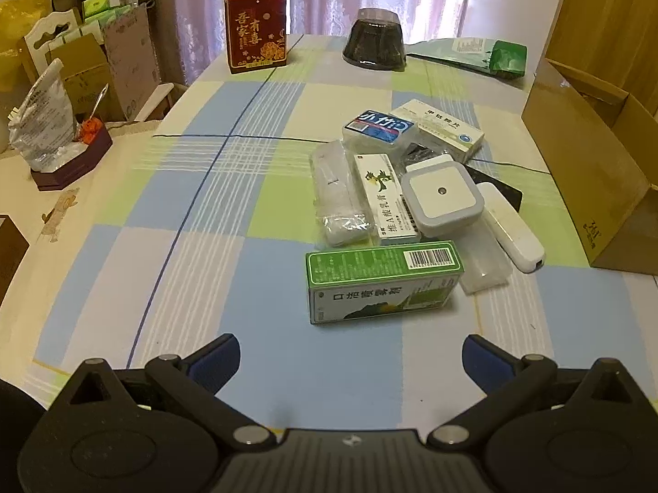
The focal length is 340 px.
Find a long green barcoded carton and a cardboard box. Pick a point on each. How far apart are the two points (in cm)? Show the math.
Long green barcoded carton: pixel (394, 279), depth ~ 23.3 cm
Cardboard box: pixel (642, 209), depth ~ 24.7 cm
Difference across the image ~ 27.0 cm
Depth difference = 24.7 - 23.3 = 1.4 cm
Distance = sqrt(difference across the image**2 + depth difference**2) = sqrt(27.0**2 + 1.4**2) = 27.0 cm
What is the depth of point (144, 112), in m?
1.015
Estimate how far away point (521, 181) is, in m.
0.409
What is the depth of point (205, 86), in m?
0.500
